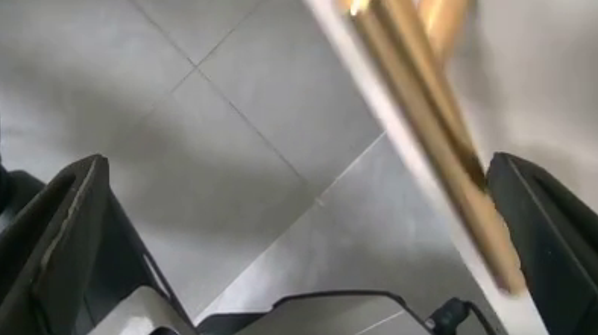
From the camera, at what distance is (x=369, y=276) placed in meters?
0.833

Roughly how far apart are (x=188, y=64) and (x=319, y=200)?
0.392m

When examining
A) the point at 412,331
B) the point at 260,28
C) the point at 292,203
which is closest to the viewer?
the point at 412,331

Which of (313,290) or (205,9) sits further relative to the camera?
(313,290)

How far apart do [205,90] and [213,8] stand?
11.6cm

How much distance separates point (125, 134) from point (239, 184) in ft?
0.737

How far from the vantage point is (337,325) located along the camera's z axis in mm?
560

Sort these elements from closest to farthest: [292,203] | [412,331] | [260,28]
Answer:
[412,331] < [260,28] < [292,203]

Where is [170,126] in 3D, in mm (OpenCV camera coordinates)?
(-190, -60, 719)

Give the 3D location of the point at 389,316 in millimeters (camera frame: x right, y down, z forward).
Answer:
(97, 162, 542)

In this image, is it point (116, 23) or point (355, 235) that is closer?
point (116, 23)

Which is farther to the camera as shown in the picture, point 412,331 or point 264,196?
point 264,196

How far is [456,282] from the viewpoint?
762mm

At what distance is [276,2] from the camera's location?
2.303 feet

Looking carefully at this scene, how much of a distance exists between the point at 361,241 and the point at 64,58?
1.816 ft

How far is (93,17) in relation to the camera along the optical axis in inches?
23.31

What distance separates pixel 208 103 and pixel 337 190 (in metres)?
0.331

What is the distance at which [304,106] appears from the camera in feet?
2.714

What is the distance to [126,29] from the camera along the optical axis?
61.9 cm

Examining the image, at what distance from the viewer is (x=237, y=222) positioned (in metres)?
0.890

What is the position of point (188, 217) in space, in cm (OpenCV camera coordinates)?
(-18.8, 8.5, 82.7)

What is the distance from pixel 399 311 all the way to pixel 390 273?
0.926ft

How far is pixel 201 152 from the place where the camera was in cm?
77.3
